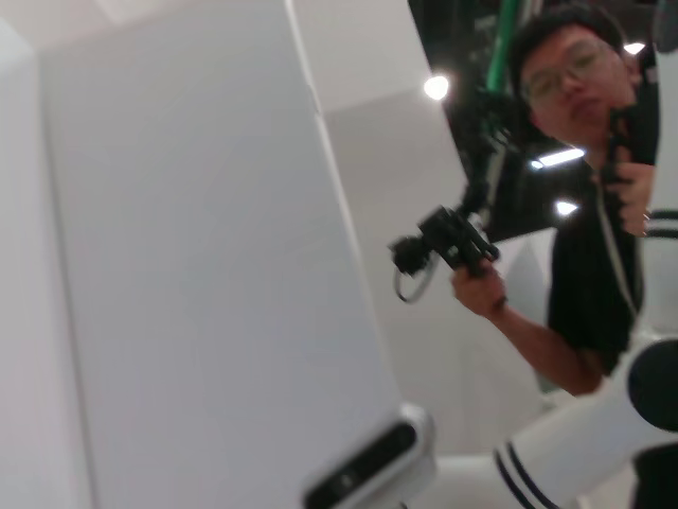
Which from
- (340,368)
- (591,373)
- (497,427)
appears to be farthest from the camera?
(497,427)

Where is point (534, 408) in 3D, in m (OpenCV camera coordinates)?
(0.413, 0.309, 1.325)

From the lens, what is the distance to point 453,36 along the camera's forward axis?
3.741 m

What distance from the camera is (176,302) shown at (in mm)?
818

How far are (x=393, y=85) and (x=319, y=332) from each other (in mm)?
977

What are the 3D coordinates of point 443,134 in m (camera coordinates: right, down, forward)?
(0.265, -0.294, 1.539)

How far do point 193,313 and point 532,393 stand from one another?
812mm

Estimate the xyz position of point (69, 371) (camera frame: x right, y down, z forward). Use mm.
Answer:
(-330, 144, 819)

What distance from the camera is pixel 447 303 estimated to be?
140.5cm

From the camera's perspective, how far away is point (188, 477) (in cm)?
77.0

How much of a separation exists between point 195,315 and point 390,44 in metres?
1.061

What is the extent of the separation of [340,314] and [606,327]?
1.425 feet

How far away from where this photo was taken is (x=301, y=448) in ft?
2.466

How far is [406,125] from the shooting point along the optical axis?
155.3 centimetres

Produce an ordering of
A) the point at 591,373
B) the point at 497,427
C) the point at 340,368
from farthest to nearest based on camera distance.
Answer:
the point at 497,427 > the point at 591,373 > the point at 340,368

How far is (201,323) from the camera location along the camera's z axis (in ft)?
2.638

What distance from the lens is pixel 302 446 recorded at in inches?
29.60

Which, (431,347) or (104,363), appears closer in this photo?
(104,363)

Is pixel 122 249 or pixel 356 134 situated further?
pixel 356 134

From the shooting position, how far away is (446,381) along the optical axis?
4.473 feet

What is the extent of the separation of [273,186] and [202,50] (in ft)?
0.734

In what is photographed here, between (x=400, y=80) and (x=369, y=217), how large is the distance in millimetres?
363

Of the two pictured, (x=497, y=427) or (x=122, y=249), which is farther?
(x=497, y=427)
